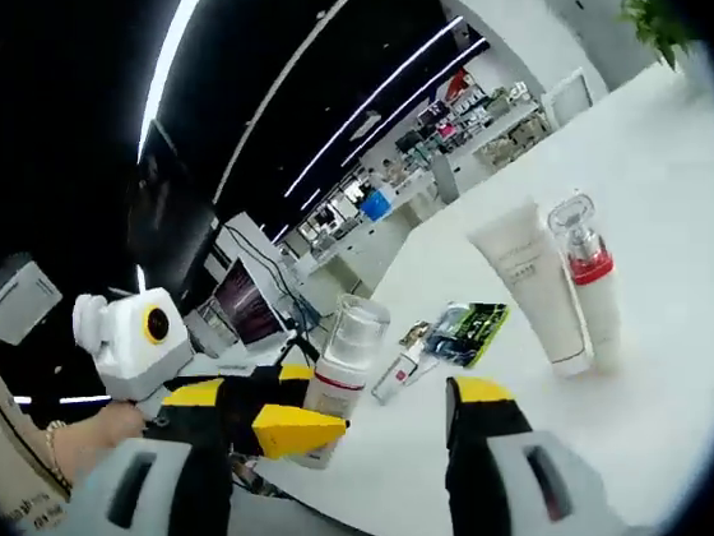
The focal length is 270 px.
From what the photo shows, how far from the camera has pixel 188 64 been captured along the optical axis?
1.42 m

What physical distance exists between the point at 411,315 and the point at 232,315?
58.4cm

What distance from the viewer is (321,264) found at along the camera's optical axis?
3.64 m

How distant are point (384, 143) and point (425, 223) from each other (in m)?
4.52

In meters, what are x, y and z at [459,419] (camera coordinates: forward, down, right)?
(0.078, 0.053, 0.037)

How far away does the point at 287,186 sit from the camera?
5.25 meters

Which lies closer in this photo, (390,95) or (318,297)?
(318,297)

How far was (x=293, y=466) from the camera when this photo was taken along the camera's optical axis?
1.248 feet

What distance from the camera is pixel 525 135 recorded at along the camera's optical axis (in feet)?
9.64

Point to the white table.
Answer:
(677, 201)

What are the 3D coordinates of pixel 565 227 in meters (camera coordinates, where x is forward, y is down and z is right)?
(0.137, -0.026, 0.139)

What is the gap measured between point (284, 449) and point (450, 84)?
6.15m

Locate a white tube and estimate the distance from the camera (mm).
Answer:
(528,283), 175 mm

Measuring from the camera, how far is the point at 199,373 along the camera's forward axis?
0.537ft

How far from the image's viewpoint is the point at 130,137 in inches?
57.04

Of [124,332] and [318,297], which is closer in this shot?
[124,332]

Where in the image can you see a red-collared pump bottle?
(585, 283)

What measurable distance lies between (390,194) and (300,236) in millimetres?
2803

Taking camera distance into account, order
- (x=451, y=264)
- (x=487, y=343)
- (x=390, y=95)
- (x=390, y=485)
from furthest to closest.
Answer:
(x=390, y=95) > (x=451, y=264) > (x=487, y=343) > (x=390, y=485)

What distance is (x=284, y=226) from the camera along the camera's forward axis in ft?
18.03
